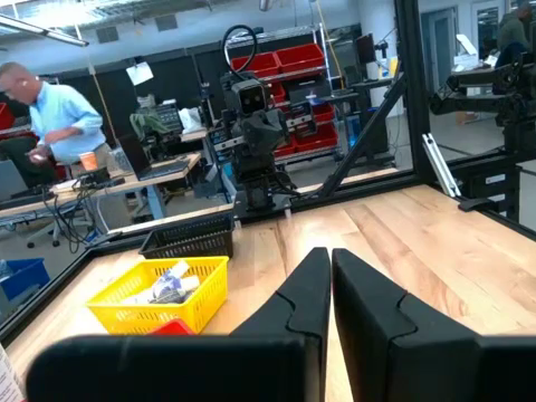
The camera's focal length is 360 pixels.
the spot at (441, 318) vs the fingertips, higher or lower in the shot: lower
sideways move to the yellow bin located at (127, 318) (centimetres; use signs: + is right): -21.1
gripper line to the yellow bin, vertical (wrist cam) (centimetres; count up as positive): -21.4
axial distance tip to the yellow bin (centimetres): 25.3
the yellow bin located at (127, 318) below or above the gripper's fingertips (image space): below
